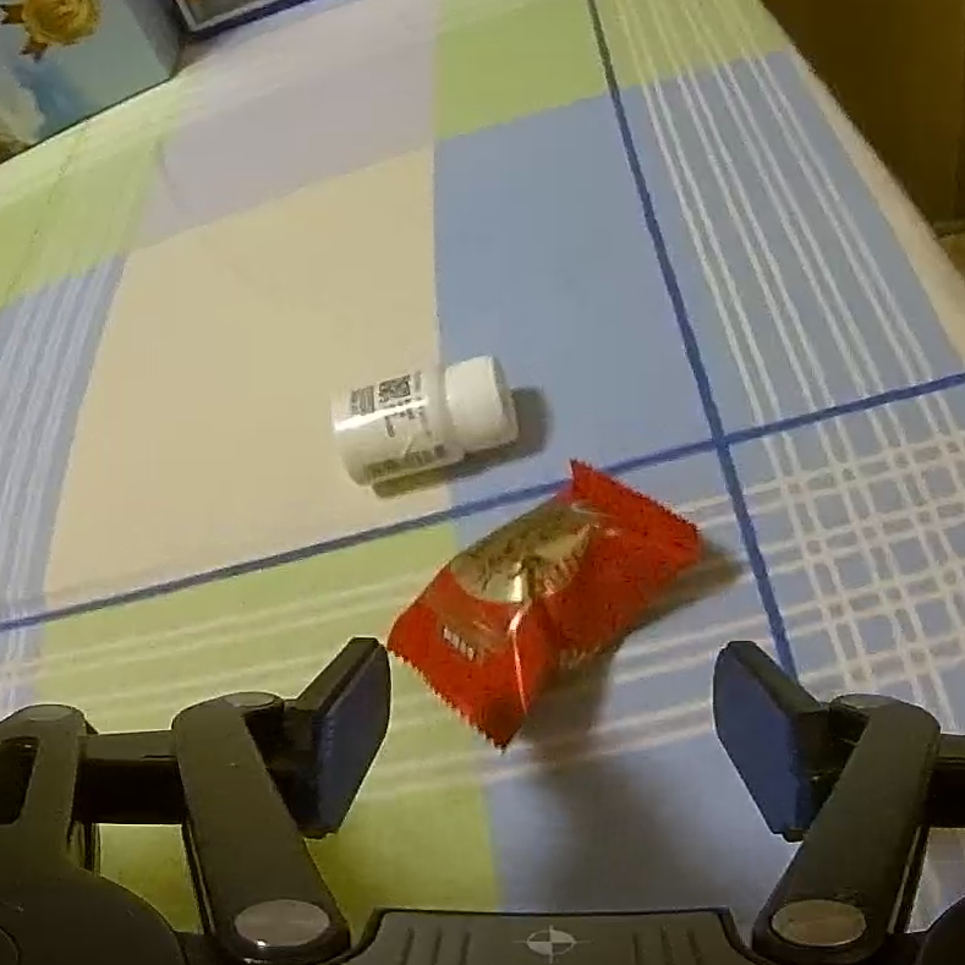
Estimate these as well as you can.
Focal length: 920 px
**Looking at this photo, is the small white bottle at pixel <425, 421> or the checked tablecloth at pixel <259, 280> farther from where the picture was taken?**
The checked tablecloth sits farther back.

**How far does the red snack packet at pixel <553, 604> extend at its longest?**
Somewhere around 69mm.

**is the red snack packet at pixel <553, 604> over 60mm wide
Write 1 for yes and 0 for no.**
0

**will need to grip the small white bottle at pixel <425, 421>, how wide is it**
26mm or so.

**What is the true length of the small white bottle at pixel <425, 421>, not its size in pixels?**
I'd put the small white bottle at pixel <425, 421> at 50mm.

